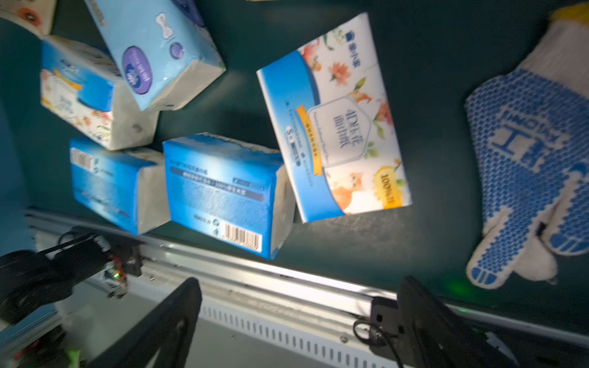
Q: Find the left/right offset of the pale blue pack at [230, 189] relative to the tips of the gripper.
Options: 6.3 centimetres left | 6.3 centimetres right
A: 6.3 centimetres left
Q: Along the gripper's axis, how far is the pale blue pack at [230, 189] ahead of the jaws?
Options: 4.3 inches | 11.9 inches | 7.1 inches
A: 4.3 inches
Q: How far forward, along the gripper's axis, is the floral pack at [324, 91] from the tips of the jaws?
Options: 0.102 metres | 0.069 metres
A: 0.102 metres
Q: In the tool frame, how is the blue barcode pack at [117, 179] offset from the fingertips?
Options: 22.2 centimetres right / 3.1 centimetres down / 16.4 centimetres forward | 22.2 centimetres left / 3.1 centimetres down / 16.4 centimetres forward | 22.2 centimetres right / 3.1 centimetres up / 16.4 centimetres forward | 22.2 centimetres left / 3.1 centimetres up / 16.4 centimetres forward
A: 22.2 centimetres left / 3.1 centimetres down / 16.4 centimetres forward
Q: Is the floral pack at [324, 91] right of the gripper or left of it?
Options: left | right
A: right
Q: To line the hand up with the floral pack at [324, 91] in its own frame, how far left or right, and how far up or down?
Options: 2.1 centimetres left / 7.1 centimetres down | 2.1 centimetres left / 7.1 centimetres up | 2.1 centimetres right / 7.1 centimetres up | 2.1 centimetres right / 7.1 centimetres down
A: 2.1 centimetres right / 7.1 centimetres up
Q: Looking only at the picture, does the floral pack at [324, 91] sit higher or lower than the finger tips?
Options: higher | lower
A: higher
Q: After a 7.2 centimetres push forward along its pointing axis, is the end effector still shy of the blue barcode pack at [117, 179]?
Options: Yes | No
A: Yes
